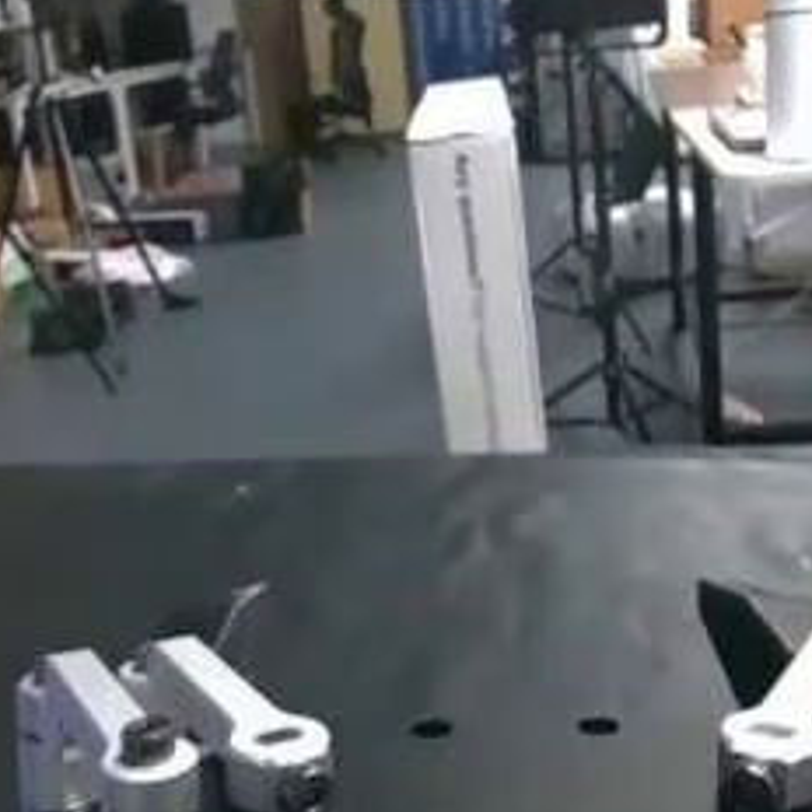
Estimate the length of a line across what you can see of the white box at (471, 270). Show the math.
Actual span ≈ 10.9 cm
Opposite edges: (426, 276), (527, 264)
Span in the image = √((527 − 426)² + (276 − 264)²) = 102 px
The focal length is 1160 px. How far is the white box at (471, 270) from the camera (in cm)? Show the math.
Distance from the camera = focal length × actual span ÷ span in the image = 1160 × 10.9 ÷ 102 = 124.0 cm
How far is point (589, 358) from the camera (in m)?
3.246
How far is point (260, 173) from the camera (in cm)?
560.0
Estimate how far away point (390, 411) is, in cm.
303.7
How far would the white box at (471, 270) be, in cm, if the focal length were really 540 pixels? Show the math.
Distance from the camera = focal length × actual span ÷ span in the image = 540 × 10.9 ÷ 102 = 57.7 cm
